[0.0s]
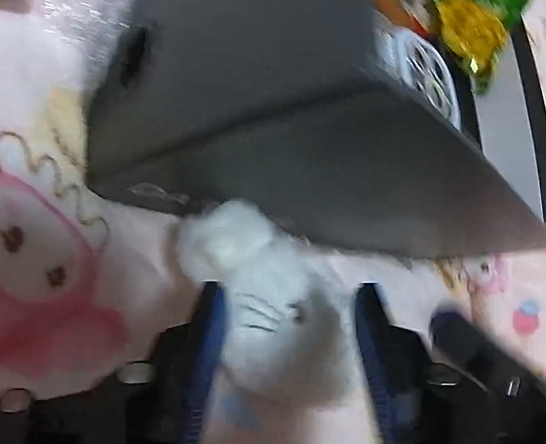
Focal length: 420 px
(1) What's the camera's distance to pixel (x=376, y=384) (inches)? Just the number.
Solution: 3.6
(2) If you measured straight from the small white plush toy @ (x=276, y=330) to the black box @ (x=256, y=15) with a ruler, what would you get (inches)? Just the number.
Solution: 3.8
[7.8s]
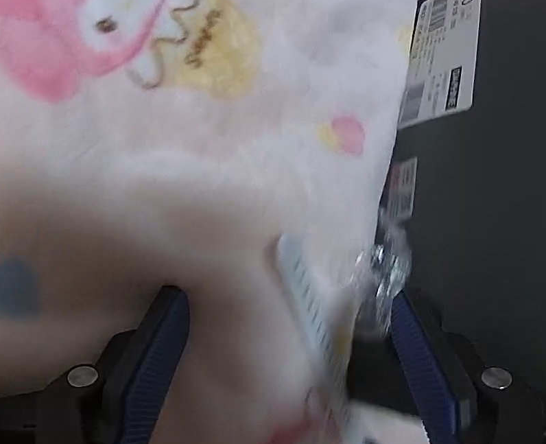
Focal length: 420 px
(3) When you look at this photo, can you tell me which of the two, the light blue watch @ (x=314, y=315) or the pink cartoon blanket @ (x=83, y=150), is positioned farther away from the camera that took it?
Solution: light blue watch
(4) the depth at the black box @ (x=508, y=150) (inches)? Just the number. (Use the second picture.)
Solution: 5.4
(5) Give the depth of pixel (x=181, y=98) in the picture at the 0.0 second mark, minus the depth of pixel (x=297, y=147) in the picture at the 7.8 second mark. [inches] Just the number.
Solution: -2.2
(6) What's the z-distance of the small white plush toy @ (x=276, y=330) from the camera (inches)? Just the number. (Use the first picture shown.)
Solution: 5.4
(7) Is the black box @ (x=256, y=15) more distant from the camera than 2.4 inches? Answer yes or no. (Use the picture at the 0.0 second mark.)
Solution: Yes.
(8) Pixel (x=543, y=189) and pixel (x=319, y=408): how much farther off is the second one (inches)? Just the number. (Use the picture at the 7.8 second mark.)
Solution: 0.9
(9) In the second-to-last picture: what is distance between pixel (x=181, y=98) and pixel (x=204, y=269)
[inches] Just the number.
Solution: 2.4
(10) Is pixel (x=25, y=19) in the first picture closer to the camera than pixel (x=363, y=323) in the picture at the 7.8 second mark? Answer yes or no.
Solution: Yes.
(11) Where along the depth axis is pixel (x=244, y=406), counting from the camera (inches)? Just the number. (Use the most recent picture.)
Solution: 4.9
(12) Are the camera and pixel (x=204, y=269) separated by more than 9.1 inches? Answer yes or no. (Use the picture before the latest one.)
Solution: No.
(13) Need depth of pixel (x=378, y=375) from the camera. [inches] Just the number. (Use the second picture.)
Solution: 5.7
